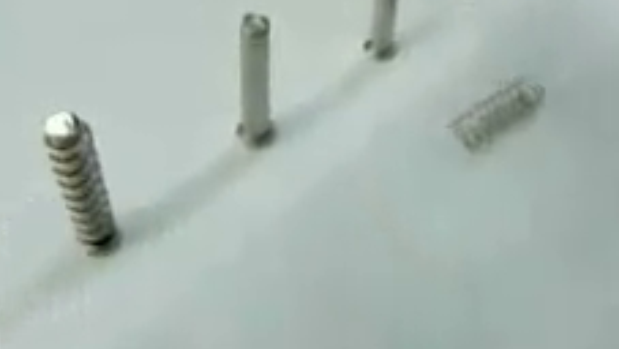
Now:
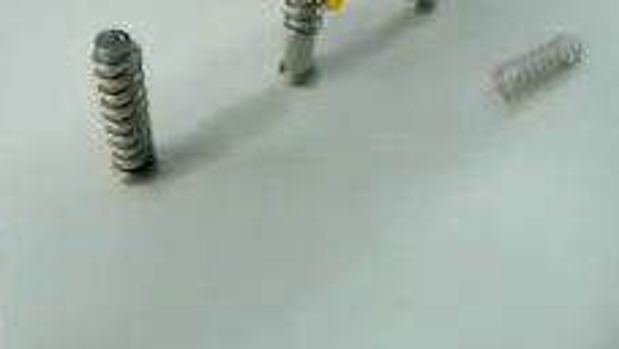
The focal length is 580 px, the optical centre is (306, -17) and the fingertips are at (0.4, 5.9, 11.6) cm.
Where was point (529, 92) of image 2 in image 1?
[491, 137]
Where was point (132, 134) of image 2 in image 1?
[90, 211]
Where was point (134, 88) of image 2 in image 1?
[88, 169]
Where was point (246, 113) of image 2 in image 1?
[206, 178]
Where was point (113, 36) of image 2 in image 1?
[64, 122]
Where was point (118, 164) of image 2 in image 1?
[80, 238]
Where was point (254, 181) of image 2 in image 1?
[219, 241]
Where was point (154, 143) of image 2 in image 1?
[113, 216]
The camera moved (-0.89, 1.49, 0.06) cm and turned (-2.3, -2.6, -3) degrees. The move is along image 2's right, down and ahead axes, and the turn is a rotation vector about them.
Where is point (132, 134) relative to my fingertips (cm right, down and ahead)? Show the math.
Same point in image 1: (90, 211)
Lens distortion: too large to triangulate
Depth ≈ 17.9 cm
Right of the camera ≈ -5.7 cm
Down from the camera ≈ 5.0 cm
From the fingertips = (right, down, depth) − fingertips = (-5.7, 5.0, 17.9) − (0.4, 5.9, 11.6) = (-6.1, -0.9, 6.3) cm
Would the fingertips close on that exact spot? no
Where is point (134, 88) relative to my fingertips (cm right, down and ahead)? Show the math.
Same point in image 1: (88, 169)
Lens distortion: too large to triangulate
Depth ≈ 17.1 cm
Right of the camera ≈ -5.3 cm
Down from the camera ≈ 3.3 cm
From the fingertips = (right, down, depth) − fingertips = (-5.3, 3.3, 17.1) − (0.4, 5.9, 11.6) = (-5.7, -2.6, 5.5) cm
Would the fingertips close on that exact spot? no
